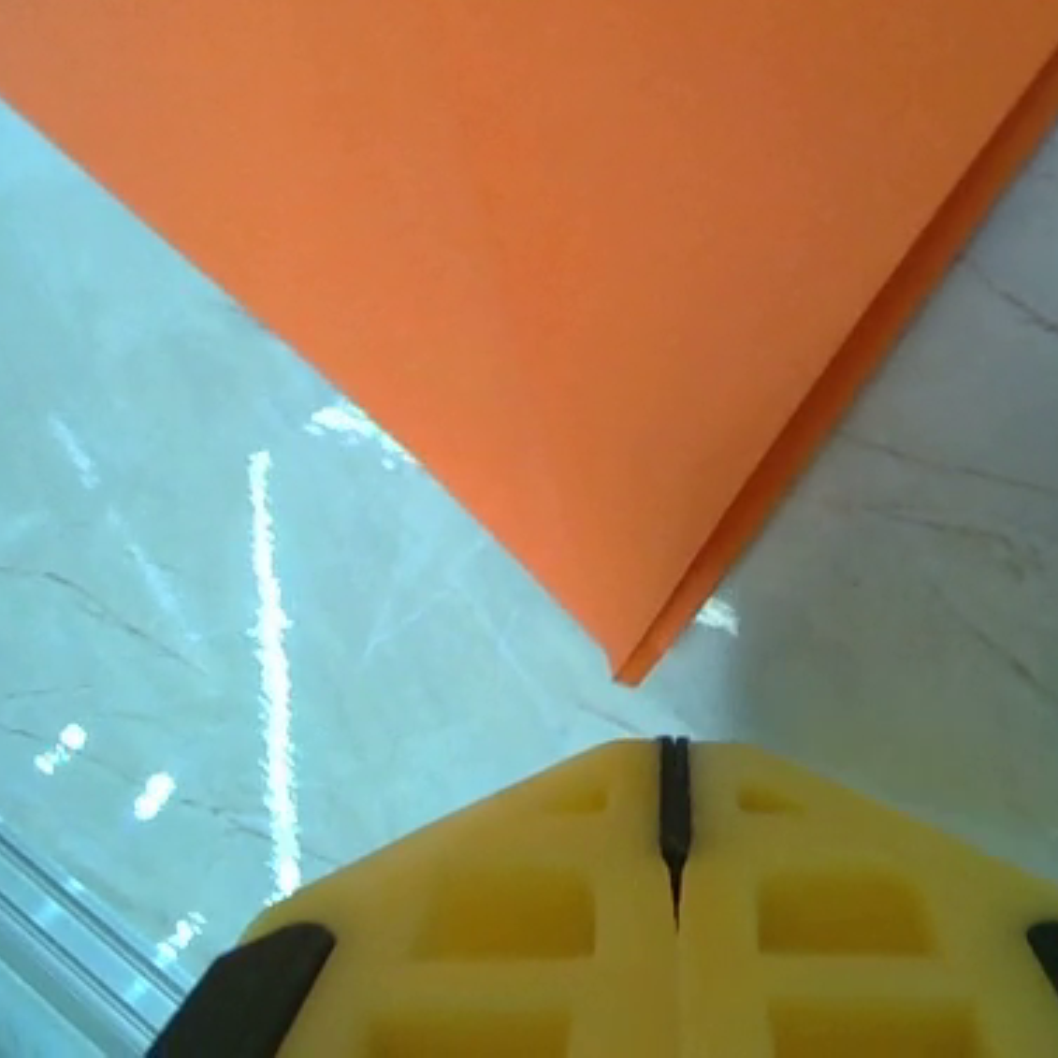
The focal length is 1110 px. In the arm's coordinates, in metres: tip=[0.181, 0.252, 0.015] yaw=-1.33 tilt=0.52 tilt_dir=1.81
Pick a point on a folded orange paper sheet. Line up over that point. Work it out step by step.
Folded orange paper sheet: at (559, 77)
Going straight down, the gripper lands at: (723, 740)
Error right in the picture: about -0.011 m
Error up in the picture: about 0.058 m
Picture right, in the arm's axes = (cos(yaw), sin(yaw)) = (cos(-1.33), sin(-1.33)) = (0.238, -0.971)
Picture up, in the arm's axes = (-sin(yaw), cos(yaw)) = (0.971, 0.238)
Move = error right * picture right + error up * picture up = -0.011 * (0.238, -0.971) + 0.058 * (0.971, 0.238) = (0.054, 0.024) m
Target = tip + move = (0.181, 0.252) + (0.054, 0.024) = (0.235, 0.276) m
Distance to move = sqrt(0.054^2 + 0.024^2) = 0.059 m
Already lined up (within 0.02 m)? 0.059 >= 0.02, so no
